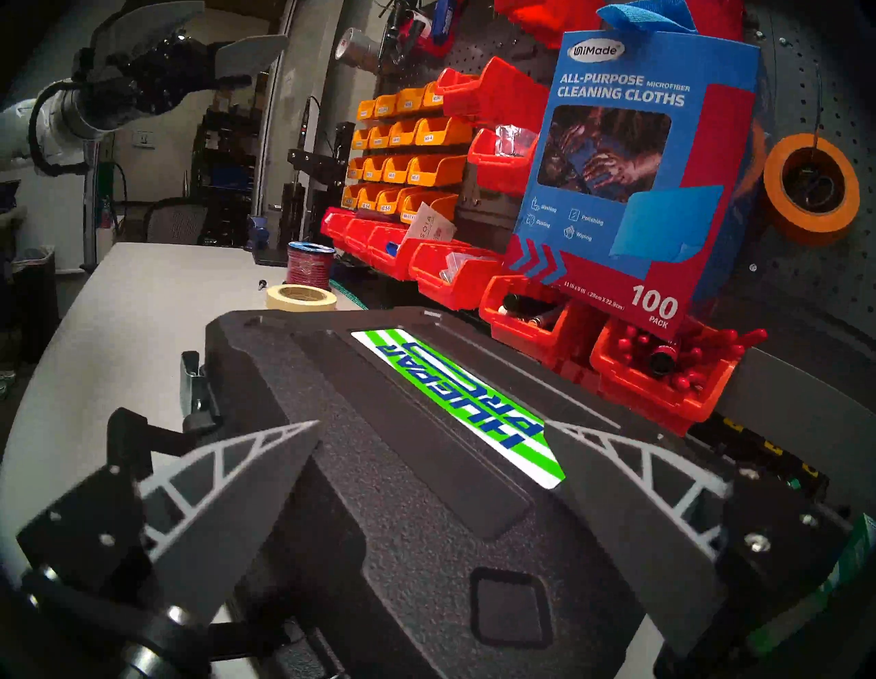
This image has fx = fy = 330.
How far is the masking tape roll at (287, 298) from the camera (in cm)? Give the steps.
Actual size ≈ 11.3 cm
Edges: (266, 298), (336, 298)
Size in pixels = 336 - 266 = 70 px
Distance from the camera = focal length · actual size / size in pixels = 330 · 11.3 / 70 = 53.3 cm
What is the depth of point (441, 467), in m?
0.114
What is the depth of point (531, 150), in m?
0.351
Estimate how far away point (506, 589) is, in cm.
7.7
